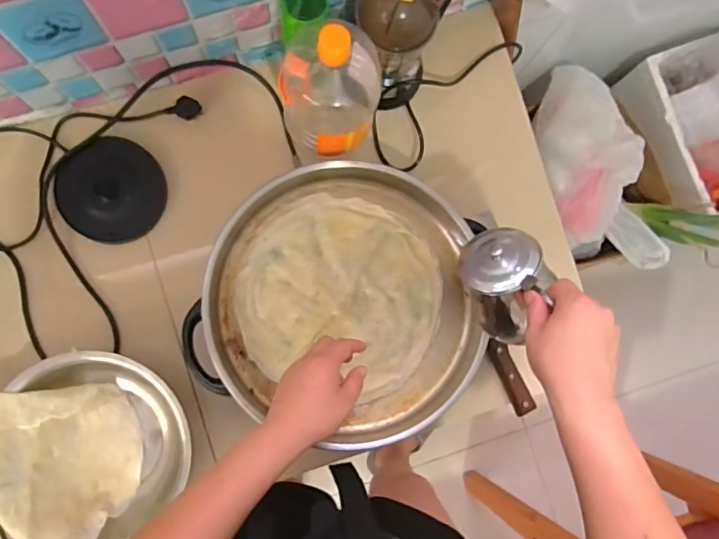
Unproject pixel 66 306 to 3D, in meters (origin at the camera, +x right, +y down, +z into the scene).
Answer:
(-0.419, 0.055, 0.709)

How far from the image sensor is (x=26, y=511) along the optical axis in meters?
0.614

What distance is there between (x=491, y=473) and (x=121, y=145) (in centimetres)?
118.2

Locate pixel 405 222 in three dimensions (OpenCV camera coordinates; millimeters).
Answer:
(62, -61, 705)

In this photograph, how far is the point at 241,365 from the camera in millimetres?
658

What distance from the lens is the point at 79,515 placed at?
2.123 feet

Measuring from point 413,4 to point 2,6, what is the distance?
435mm

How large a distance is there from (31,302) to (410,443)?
0.927m

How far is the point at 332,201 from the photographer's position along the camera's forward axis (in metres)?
0.689

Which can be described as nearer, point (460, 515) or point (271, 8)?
point (271, 8)

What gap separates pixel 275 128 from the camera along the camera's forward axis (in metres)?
0.750

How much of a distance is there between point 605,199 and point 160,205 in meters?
0.877

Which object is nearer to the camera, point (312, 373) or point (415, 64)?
point (312, 373)

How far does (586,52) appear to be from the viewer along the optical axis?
1.400m

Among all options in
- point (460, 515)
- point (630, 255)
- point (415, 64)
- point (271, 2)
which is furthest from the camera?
point (460, 515)

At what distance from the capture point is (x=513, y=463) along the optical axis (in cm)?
131.6

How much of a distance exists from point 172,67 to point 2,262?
0.363 metres

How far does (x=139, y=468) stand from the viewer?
2.267ft

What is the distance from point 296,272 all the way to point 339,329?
3.72 inches

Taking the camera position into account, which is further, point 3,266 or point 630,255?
point 630,255

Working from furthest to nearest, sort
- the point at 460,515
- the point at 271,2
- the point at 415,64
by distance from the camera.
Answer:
1. the point at 460,515
2. the point at 415,64
3. the point at 271,2

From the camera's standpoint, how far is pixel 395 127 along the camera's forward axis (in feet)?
2.608

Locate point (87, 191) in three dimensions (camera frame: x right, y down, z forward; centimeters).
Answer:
(-38.6, -10.8, 71.8)
